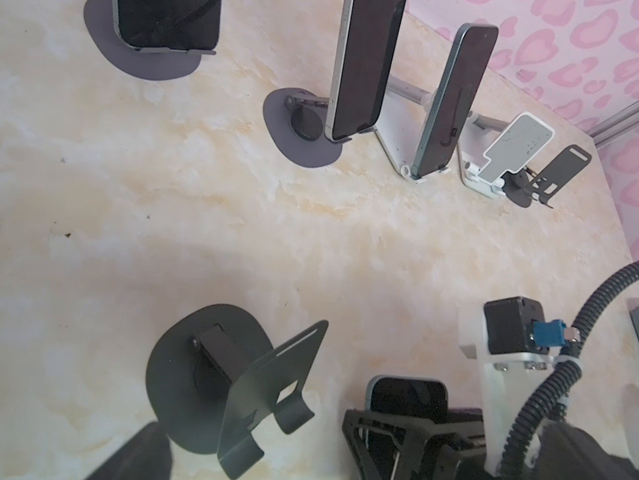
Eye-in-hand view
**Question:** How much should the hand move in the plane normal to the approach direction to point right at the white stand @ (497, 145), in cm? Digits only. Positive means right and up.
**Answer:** [17.1, -5.7]

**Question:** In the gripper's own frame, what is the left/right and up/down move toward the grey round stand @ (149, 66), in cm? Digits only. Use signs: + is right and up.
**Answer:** [-16.5, 4.5]

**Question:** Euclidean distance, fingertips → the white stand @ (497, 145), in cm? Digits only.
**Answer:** 44.3

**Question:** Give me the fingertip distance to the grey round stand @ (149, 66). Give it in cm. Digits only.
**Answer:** 32.3

